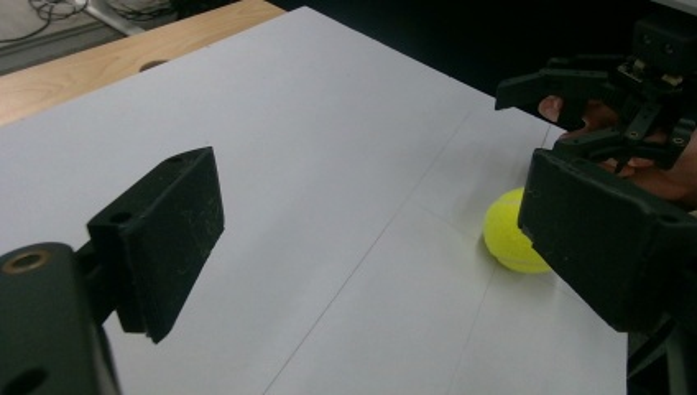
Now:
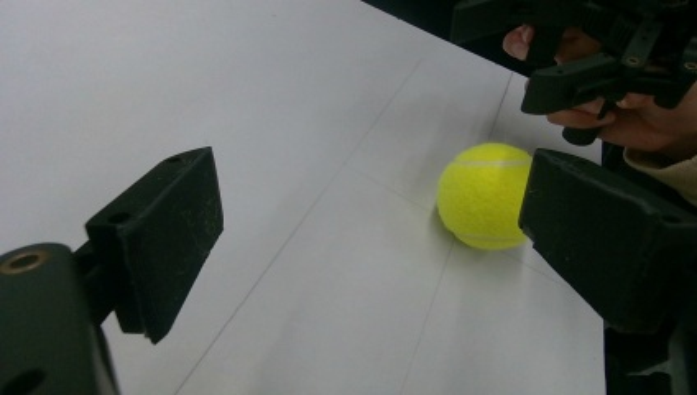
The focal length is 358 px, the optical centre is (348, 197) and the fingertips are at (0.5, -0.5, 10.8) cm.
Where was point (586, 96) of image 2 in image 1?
[599, 158]
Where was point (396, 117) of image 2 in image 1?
[449, 161]
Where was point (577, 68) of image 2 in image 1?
[590, 138]
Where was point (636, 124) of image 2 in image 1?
[656, 175]
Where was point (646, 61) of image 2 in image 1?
[645, 135]
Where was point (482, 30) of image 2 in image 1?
[520, 100]
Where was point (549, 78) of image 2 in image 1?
[568, 146]
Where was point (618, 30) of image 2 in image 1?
[629, 106]
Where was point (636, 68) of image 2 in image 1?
[636, 140]
